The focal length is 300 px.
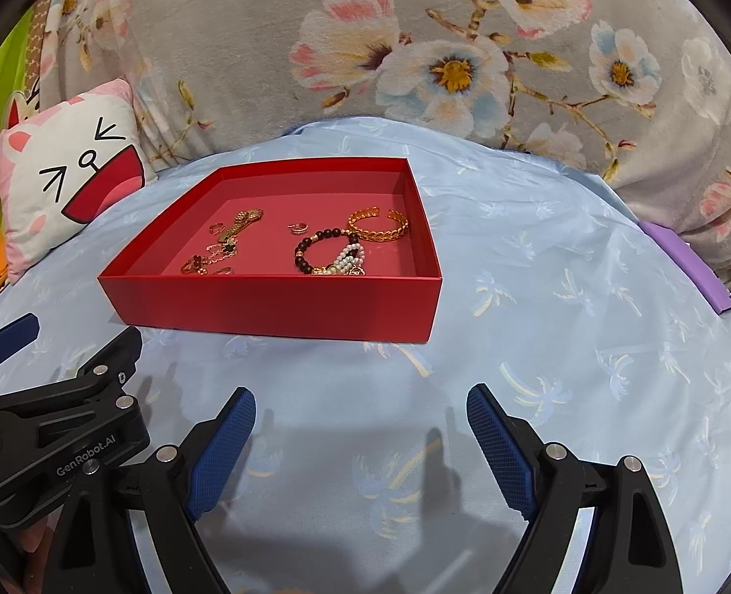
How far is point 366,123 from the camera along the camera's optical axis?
44.1 centimetres

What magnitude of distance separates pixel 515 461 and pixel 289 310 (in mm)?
138

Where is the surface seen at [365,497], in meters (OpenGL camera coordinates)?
(0.000, -0.088, -0.111)

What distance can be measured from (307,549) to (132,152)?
65.0 centimetres

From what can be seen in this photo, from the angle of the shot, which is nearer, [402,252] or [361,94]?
[402,252]

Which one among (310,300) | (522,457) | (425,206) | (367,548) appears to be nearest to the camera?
(522,457)

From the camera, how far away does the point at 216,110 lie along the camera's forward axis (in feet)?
1.425

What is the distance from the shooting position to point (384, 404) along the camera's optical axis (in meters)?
0.149

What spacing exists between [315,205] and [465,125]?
0.307 meters

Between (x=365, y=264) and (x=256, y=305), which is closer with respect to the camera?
(x=256, y=305)

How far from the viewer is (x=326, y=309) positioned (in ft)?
0.546

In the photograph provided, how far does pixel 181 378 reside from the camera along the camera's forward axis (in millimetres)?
155

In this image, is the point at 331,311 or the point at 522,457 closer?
the point at 522,457

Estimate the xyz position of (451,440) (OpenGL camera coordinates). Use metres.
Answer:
(0.042, -0.070, -0.132)

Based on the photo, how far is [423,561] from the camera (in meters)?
0.086

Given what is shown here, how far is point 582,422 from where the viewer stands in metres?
0.132

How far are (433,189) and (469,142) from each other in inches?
5.95

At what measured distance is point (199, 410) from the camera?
0.459 feet

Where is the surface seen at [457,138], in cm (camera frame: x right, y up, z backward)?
(14.6, 25.6, -41.9)

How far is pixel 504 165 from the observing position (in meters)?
0.380

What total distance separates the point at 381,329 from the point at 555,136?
497 millimetres

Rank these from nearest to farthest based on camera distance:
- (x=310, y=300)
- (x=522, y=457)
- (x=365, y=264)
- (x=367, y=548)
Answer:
(x=522, y=457), (x=367, y=548), (x=310, y=300), (x=365, y=264)

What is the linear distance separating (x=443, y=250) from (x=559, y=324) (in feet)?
0.399
